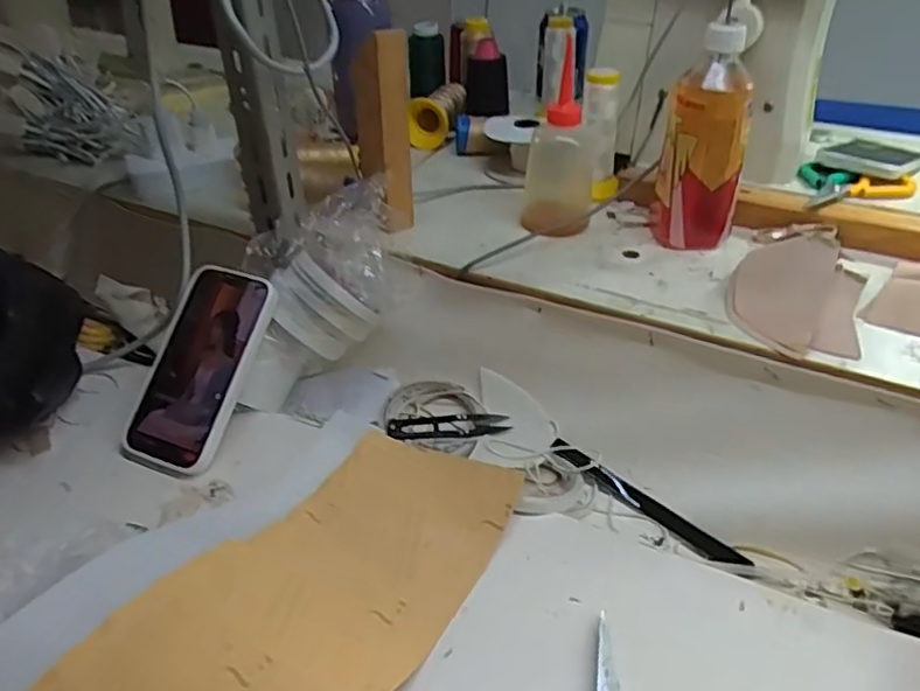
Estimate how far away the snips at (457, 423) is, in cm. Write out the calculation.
Edge pixels: (385, 428), (509, 425)
Real size ~ 10.6 cm
Size in the image = sqrt((509 - 385)**2 + (428 - 425)**2) = 124 px
Focal length ~ 710 px
Distance = focal length * real size / size in the image = 710 * 10.6 / 124 = 60.7 cm
